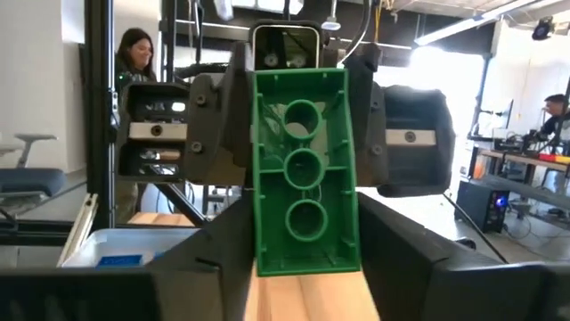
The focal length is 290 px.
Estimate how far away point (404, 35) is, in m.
4.50
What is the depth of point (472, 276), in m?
0.05
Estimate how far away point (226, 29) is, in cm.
388.1
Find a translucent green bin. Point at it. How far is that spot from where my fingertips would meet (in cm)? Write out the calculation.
Where the fingertips would meet: pixel (311, 208), depth ~ 10.9 cm
Translucent green bin: pixel (307, 244), depth ~ 9.5 cm
Ahead = object depth - fingertip depth = 9.5 - 10.9 = -1.4 cm
Right of the fingertips ~ -0.3 cm
Down from the fingertips ~ 1.0 cm
Straight-line distance = sqrt(ahead**2 + right**2 + down**2) = sqrt((-1.4)**2 + (-0.3)**2 + 1.0**2) = 1.7 cm
